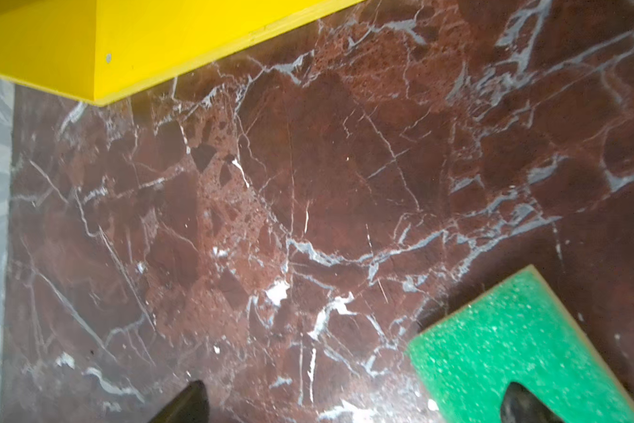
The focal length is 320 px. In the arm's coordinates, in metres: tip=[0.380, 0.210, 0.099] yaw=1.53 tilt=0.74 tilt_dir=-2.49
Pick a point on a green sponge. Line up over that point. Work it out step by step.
Green sponge: at (516, 337)
Spot straight below the gripper: (426, 335)
Gap right in the picture: about 0.039 m
Gap up in the picture: about 0.005 m
Picture right, in the arm's axes = (cos(yaw), sin(yaw)) = (cos(1.53), sin(1.53)) = (0.041, 0.999)
Picture up, in the arm's axes = (-sin(yaw), cos(yaw)) = (-0.999, 0.041)
Move = gap right * picture right + gap up * picture up = 0.039 * (0.041, 0.999) + 0.005 * (-0.999, 0.041) = (-0.003, 0.039) m
Target = tip + move = (0.380, 0.210) + (-0.003, 0.039) = (0.377, 0.249) m
Distance to move = sqrt((-0.003)^2 + 0.039^2) = 0.039 m
Already lined up (within 0.02 m)? 0.039 >= 0.02, so no
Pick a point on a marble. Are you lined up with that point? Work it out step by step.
Marble: at (560, 109)
Spot straight below the gripper: (426, 335)
Gap right in the picture: about 0.059 m
Gap up in the picture: about 0.099 m
Picture right, in the arm's axes = (cos(yaw), sin(yaw)) = (cos(1.53), sin(1.53)) = (0.041, 0.999)
Picture up, in the arm's axes = (-sin(yaw), cos(yaw)) = (-0.999, 0.041)
Move = gap right * picture right + gap up * picture up = 0.059 * (0.041, 0.999) + 0.099 * (-0.999, 0.041) = (-0.096, 0.063) m
Target = tip + move = (0.380, 0.210) + (-0.096, 0.063) = (0.284, 0.273) m
Distance to move = sqrt((-0.096)^2 + 0.063^2) = 0.115 m
Lined up (within 0.02 m)? 0.115 >= 0.02, so no
